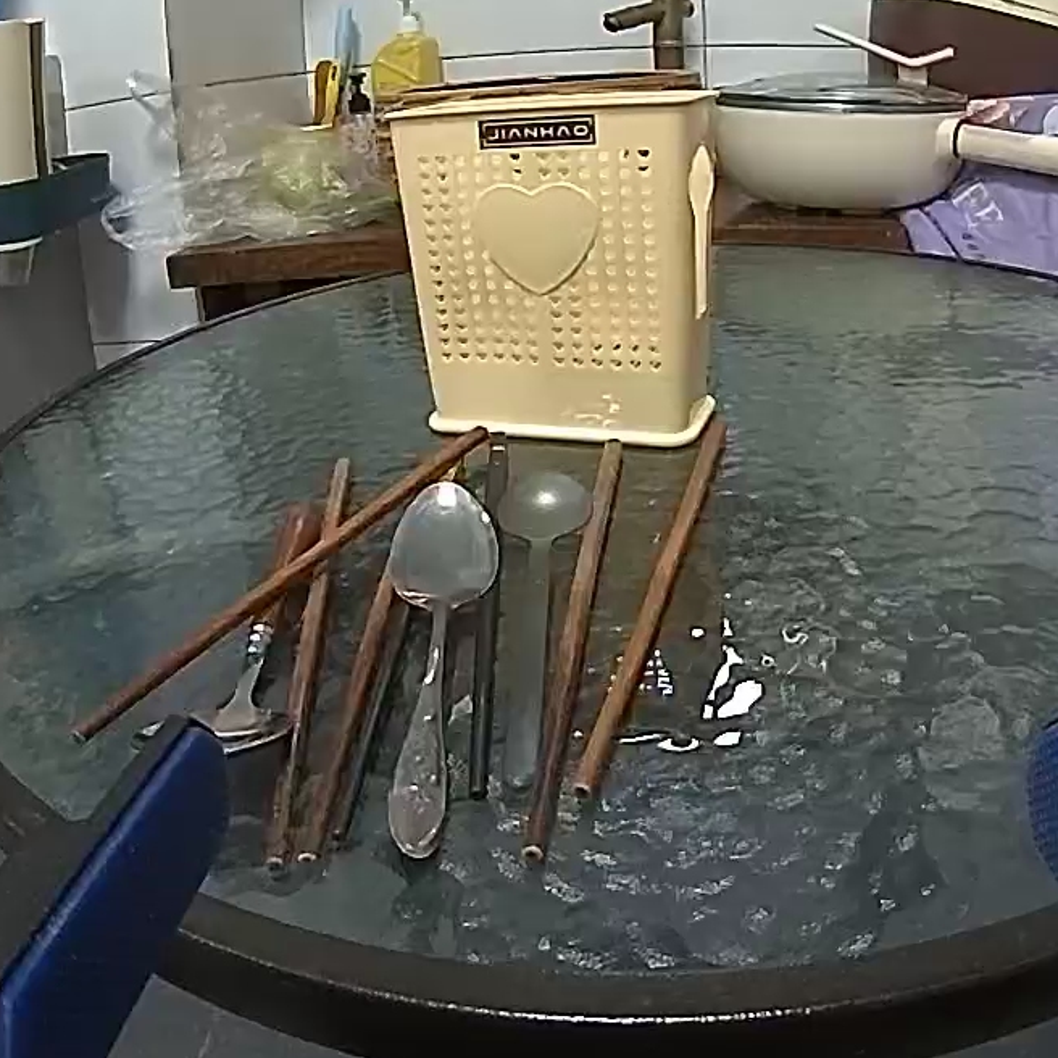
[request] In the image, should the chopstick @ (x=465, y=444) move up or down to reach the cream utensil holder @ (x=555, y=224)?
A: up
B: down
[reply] A
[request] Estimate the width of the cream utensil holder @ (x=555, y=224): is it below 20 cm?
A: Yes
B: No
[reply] A
